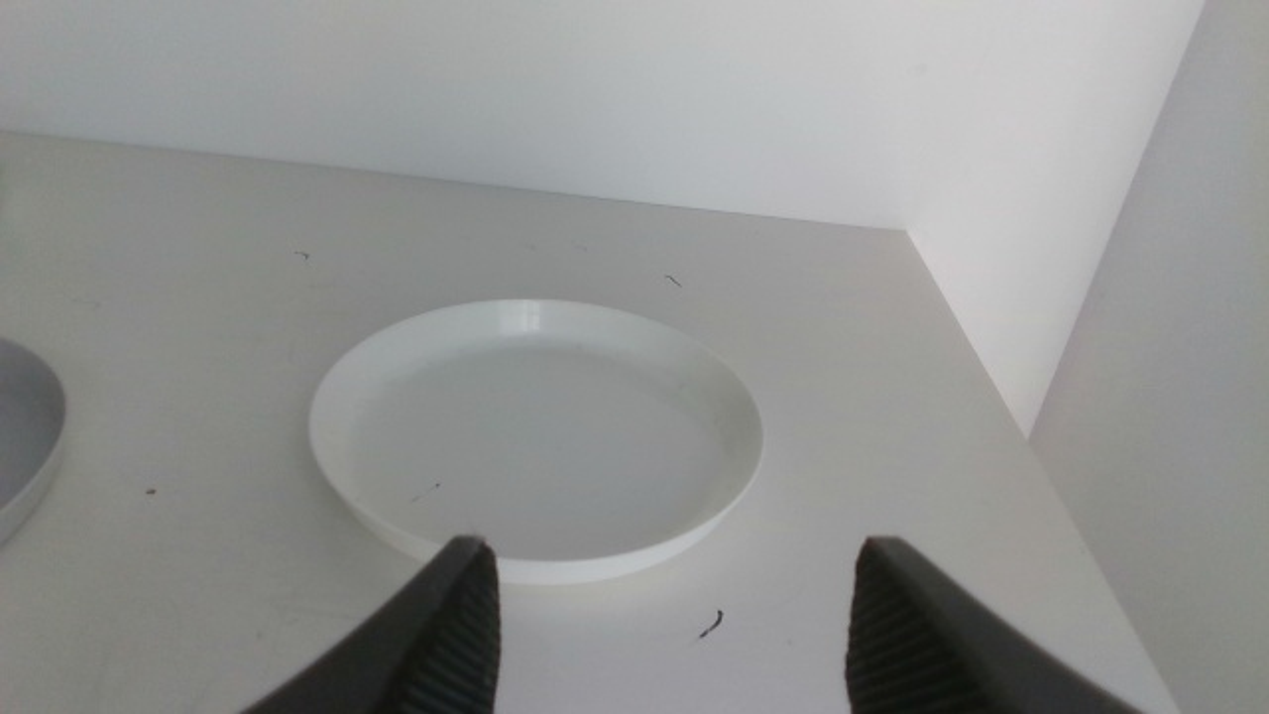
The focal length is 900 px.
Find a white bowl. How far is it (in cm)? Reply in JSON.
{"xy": [536, 427], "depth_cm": 39.3}
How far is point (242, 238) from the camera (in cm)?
52.3
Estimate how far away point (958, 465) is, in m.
0.40
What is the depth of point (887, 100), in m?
0.59
